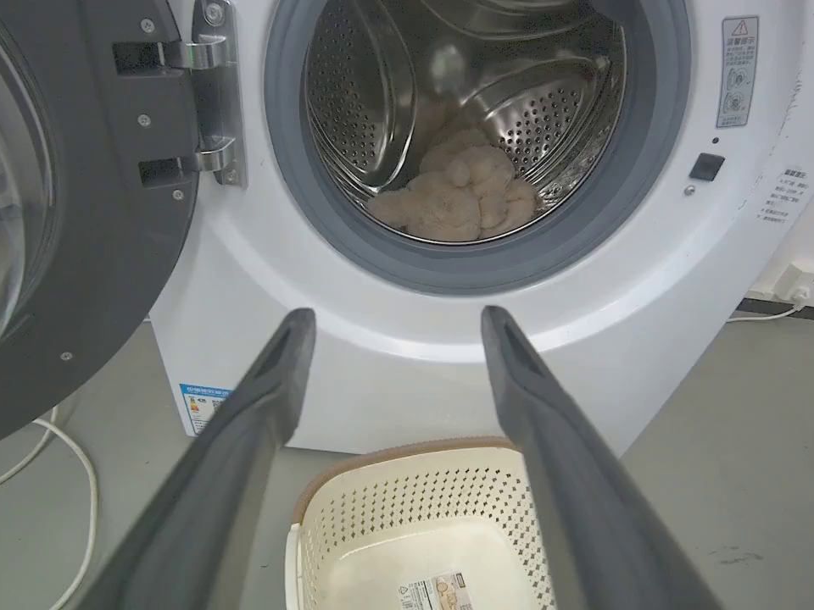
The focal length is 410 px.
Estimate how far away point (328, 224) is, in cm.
39.4
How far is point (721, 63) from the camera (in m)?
0.301
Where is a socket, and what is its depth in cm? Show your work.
Position in the image: (805, 276)
Edges: (789, 300), (813, 264)
Span in pixels = √((813 − 789)² + (300 − 264)²) = 43 px
Real span ≈ 10.7 cm
Distance = focal length × real span ÷ span in pixels = 410 × 10.7 ÷ 43 = 102.0 cm
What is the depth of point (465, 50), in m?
0.635
